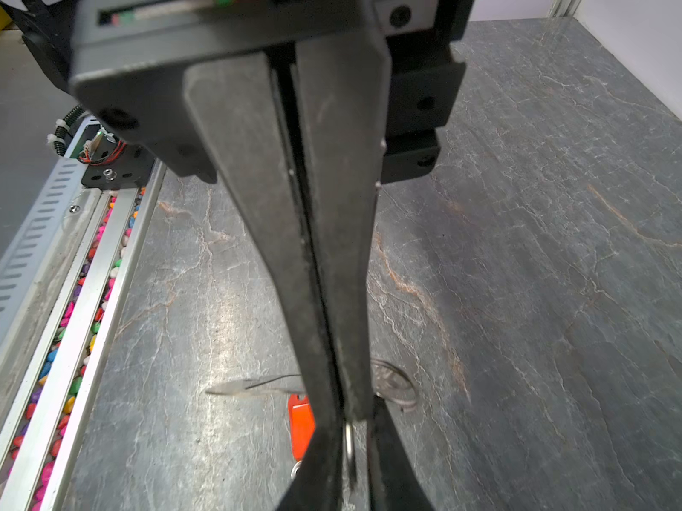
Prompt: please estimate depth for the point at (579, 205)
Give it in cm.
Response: I'd estimate 31.5 centimetres.

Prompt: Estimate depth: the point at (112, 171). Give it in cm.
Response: About 34.8 centimetres.

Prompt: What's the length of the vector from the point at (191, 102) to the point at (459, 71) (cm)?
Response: It's about 7.7 centimetres.

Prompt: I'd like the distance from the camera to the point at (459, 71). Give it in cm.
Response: About 8.7 centimetres.

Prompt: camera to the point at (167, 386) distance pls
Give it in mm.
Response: About 244 millimetres from the camera.

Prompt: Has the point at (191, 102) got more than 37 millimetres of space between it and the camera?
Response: Yes.

